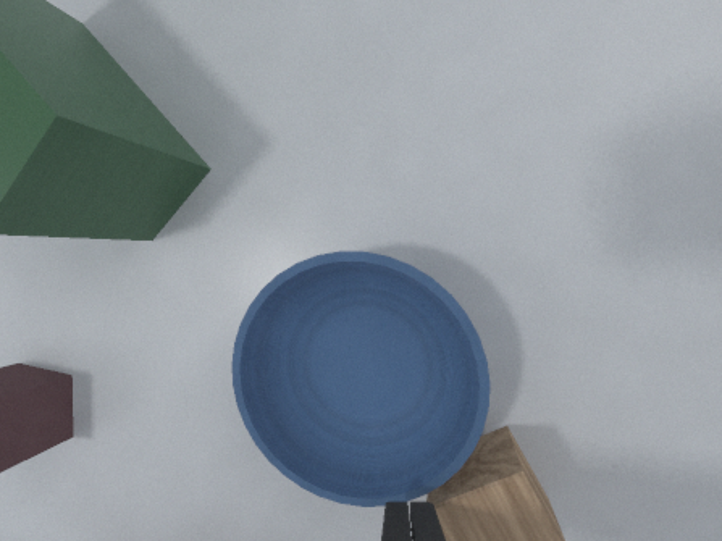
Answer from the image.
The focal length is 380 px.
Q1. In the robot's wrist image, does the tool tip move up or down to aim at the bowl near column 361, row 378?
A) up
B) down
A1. A)

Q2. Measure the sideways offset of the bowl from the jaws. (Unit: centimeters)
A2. Left: 1.6 centimetres

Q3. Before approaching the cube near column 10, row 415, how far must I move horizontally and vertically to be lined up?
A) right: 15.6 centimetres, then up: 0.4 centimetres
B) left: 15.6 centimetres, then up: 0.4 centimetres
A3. B)

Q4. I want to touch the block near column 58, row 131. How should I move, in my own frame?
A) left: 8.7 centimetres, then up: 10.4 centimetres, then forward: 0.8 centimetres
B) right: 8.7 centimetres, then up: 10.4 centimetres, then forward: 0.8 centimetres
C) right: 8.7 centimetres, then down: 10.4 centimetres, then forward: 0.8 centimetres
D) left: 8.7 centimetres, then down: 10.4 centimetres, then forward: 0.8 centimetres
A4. A)

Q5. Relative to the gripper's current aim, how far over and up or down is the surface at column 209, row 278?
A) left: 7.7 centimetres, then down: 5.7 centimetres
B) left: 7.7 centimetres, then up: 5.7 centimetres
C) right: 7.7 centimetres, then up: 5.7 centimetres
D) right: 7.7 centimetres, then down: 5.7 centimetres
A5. B)

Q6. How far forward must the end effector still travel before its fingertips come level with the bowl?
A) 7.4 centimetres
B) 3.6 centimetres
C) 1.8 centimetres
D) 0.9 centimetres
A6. B)

